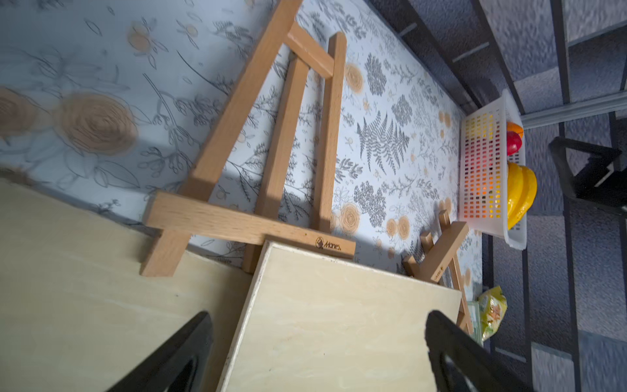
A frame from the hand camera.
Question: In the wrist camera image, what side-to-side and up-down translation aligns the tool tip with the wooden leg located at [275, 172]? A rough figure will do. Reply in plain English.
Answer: Approximately 4 centimetres left and 1 centimetre up.

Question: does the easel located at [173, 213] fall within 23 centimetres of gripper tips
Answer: Yes

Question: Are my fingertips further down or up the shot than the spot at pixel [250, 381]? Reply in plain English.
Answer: In the shot, the fingertips appear further up.

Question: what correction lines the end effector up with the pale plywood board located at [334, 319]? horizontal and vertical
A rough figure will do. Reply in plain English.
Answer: It needs 2 centimetres right and 11 centimetres down.

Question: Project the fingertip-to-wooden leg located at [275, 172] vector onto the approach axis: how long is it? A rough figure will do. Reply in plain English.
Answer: Around 15 centimetres forward.

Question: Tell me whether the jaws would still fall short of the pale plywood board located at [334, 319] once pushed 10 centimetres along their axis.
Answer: No

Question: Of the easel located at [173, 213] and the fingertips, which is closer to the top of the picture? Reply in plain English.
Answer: The easel located at [173, 213] is nearer the top of the picture than the fingertips.

